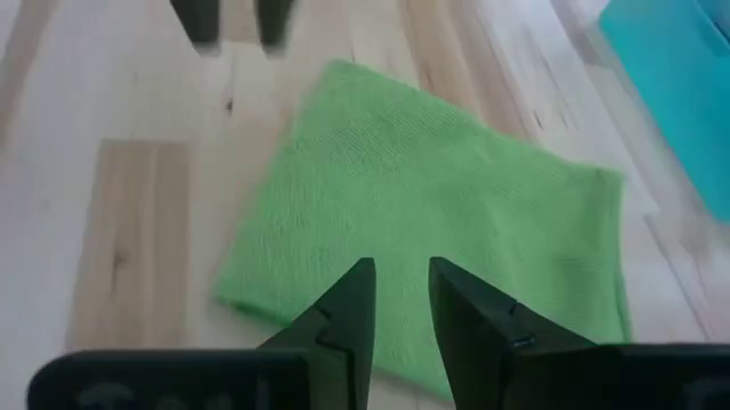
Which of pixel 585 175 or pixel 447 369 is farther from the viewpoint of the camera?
pixel 585 175

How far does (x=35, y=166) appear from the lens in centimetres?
15.5

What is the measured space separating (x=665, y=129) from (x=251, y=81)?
34.0 cm

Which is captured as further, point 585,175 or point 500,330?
point 585,175

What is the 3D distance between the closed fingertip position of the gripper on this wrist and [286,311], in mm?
70

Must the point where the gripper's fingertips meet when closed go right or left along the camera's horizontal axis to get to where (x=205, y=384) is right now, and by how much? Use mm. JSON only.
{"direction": "left", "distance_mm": 26}

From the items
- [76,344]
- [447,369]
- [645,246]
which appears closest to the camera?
[447,369]

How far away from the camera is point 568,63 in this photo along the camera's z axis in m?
0.321

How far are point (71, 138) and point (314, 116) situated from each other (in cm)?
11.5

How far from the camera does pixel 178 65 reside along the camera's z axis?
200 mm

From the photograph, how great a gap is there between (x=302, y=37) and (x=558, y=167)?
19.0cm

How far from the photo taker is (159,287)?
14.8cm

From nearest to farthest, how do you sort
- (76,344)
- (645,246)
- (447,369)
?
(447,369)
(76,344)
(645,246)

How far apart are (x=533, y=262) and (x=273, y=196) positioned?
148mm

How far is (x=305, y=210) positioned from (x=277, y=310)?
5.0cm

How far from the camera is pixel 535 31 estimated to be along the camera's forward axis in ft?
1.073

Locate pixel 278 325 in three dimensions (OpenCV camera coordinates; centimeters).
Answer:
(-3.6, 4.9, 15.4)

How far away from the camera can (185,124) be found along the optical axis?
0.185 metres

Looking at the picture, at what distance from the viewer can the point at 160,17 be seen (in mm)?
210

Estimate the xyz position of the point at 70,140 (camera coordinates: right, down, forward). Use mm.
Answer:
(-133, -30, 164)

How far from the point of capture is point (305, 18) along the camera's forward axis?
0.806 ft

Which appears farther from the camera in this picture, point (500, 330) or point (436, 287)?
point (436, 287)

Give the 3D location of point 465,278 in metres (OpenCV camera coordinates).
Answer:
(0.024, 0.017, 0.088)

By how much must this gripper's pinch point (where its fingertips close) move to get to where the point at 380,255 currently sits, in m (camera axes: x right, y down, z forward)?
(-0.004, 0.005, 0.071)

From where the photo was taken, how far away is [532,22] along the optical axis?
33.3cm

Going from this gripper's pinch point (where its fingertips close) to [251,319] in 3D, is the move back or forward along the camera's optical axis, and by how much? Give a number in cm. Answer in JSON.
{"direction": "forward", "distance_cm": 4.2}

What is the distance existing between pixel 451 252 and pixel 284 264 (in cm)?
8.7
